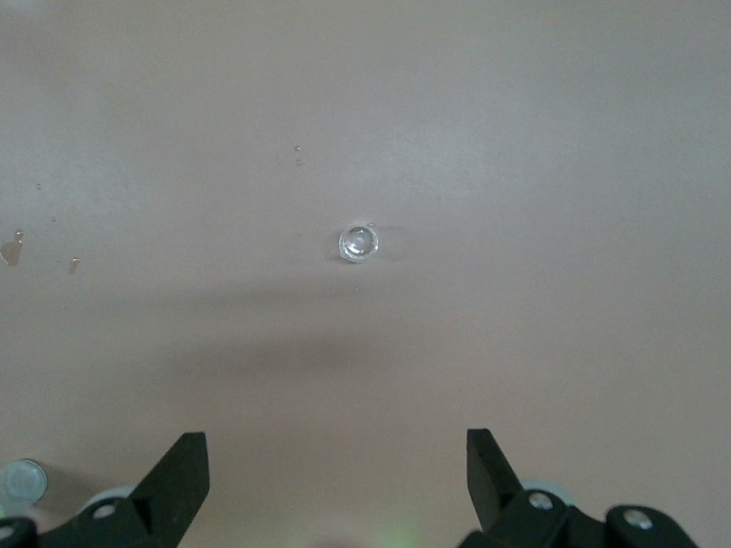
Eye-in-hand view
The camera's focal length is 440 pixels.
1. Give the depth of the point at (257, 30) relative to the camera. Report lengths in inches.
Approx. 23.4 in.
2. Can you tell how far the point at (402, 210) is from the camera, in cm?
Approx. 62.7 cm.
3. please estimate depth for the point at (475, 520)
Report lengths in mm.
Approx. 693 mm.
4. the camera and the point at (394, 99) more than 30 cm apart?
Yes.
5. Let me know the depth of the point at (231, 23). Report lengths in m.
Approx. 0.594 m.
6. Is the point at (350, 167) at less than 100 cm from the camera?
Yes.
